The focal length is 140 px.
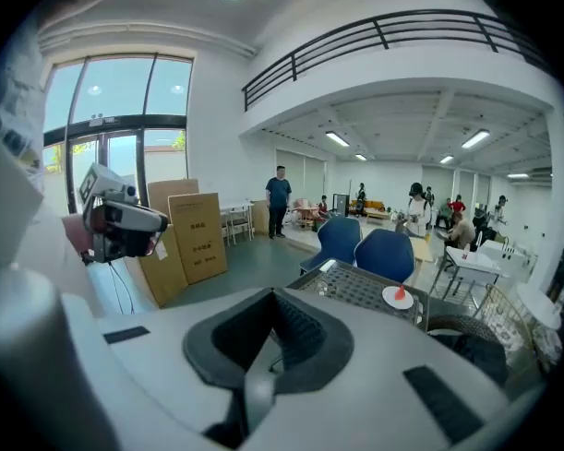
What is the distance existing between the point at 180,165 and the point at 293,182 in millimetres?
3563

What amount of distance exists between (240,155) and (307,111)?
1802mm

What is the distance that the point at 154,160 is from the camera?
196.0cm

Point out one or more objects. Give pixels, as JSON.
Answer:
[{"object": "slice", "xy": [400, 291]}]

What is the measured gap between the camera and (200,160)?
2.442 m

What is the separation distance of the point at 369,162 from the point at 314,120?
4.007m

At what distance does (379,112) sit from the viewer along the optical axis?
1893 millimetres

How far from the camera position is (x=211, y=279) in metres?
1.606

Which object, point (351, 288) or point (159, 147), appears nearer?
point (351, 288)

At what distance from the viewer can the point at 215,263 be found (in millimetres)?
1650

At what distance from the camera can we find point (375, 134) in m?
2.917

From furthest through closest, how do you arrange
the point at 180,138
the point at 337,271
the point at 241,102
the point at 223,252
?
the point at 241,102
the point at 180,138
the point at 223,252
the point at 337,271

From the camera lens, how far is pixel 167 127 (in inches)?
74.23

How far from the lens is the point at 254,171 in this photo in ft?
11.213

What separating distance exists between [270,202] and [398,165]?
554.2 centimetres

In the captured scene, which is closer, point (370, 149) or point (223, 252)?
point (223, 252)

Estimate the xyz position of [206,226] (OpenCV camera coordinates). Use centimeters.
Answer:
(-87.3, 1.3, 147.8)

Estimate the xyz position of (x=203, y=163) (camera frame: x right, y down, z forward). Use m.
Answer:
(-1.628, -1.289, 2.498)
